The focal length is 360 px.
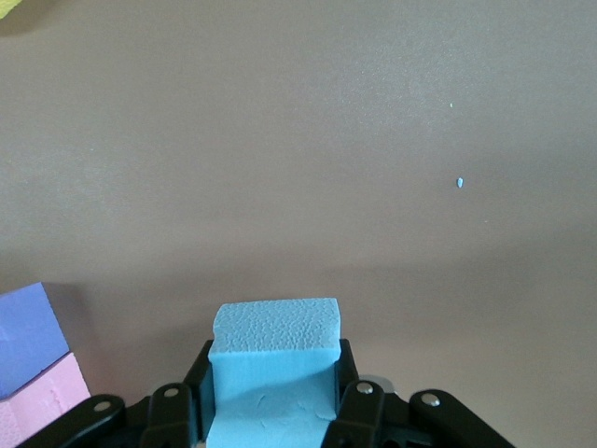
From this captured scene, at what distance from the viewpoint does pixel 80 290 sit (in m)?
0.276

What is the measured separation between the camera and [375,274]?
27.0cm

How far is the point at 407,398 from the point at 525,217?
0.165m

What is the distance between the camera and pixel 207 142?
259 millimetres

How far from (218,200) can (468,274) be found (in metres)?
0.194

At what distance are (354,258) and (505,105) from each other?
15.1 centimetres

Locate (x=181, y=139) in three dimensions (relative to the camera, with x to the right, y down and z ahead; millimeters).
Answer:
(-86, -62, 259)

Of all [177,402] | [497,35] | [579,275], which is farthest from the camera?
[579,275]

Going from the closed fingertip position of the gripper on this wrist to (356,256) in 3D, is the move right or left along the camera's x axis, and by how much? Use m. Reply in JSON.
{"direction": "right", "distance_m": 0.052}

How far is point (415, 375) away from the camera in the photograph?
280mm

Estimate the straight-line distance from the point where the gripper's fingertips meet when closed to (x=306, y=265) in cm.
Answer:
11.1

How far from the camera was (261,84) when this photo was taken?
25.3 centimetres

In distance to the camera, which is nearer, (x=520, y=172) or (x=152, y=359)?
(x=520, y=172)

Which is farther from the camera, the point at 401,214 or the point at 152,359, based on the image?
the point at 152,359

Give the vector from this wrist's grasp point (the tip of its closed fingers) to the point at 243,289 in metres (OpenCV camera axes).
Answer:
(-0.032, -0.011, 0.110)

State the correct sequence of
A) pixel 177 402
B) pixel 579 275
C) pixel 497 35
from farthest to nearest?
1. pixel 579 275
2. pixel 497 35
3. pixel 177 402

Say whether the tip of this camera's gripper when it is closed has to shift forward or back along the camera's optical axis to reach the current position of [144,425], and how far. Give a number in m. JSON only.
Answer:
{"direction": "back", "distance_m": 0.059}

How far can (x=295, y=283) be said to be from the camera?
0.892ft

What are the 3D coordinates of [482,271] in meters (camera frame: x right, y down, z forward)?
(0.136, 0.034, 0.268)

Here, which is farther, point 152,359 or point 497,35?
point 152,359

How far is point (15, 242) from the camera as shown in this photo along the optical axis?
0.271 m

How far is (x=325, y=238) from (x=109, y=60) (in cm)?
19.9

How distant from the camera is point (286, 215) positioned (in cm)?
26.5

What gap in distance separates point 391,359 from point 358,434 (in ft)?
0.681

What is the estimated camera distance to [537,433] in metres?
0.285

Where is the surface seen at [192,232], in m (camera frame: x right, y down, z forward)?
(-0.080, 0.006, 0.268)

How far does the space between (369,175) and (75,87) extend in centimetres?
22.0
